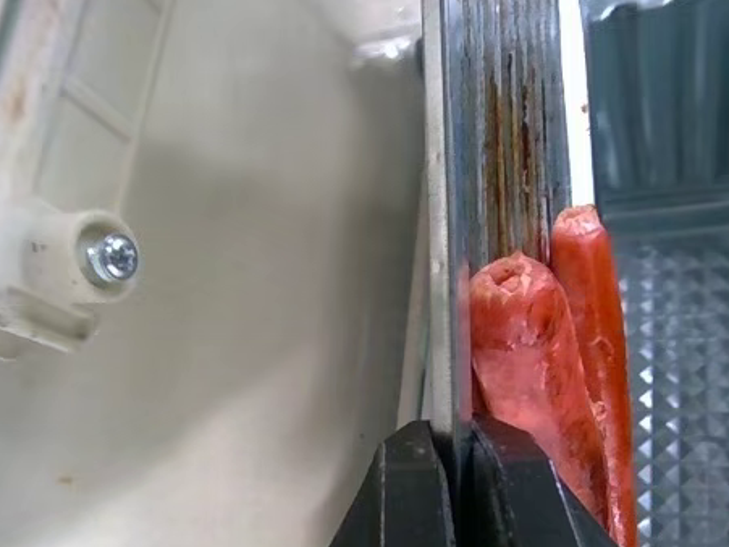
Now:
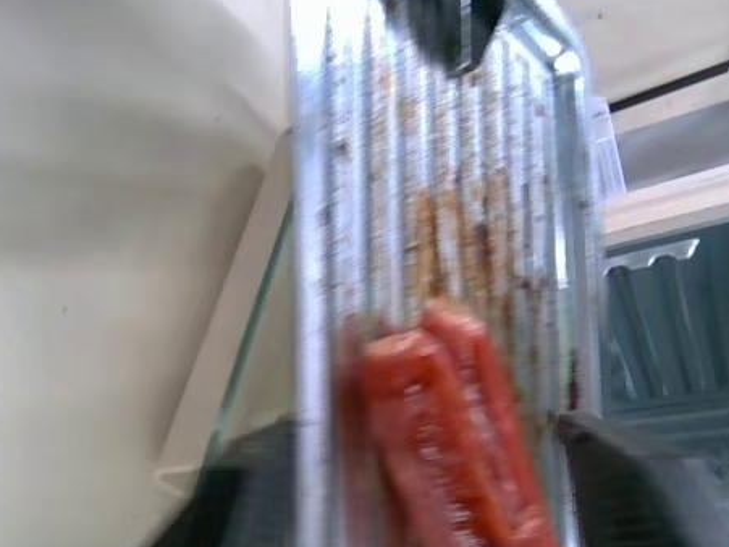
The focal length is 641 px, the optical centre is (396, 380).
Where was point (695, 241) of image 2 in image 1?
out of view
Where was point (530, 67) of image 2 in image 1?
out of view
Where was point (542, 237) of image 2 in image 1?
out of view
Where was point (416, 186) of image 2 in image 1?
out of view
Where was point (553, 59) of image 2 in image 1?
out of view
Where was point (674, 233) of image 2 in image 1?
out of view
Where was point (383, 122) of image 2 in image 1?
out of view
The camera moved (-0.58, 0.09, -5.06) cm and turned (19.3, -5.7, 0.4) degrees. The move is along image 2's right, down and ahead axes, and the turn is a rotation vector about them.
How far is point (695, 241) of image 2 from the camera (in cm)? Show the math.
Same point in image 1: out of view, so can't triangulate
Estimated depth: about 31.5 cm
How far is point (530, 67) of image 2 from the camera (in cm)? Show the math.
Same point in image 1: out of view, so can't triangulate
Estimated depth: about 18.1 cm
